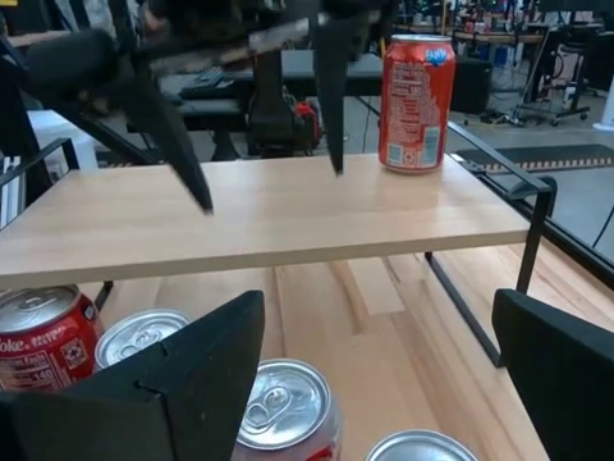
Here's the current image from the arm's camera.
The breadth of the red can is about 6.2 centimetres.
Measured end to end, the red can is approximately 12.1 centimetres.
